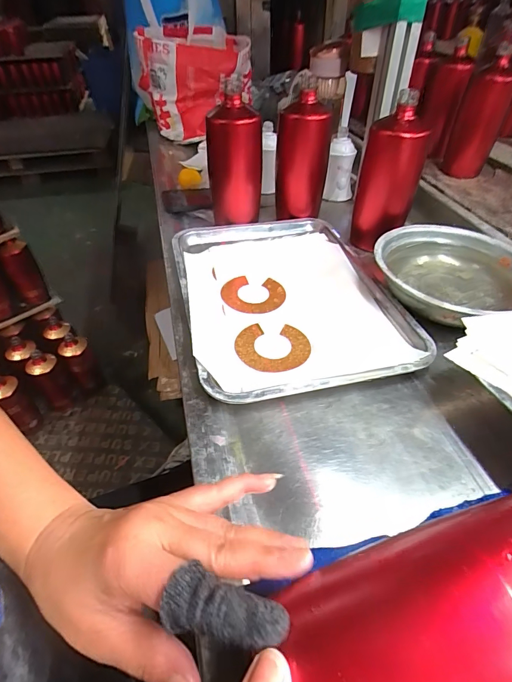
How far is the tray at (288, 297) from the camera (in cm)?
48.6
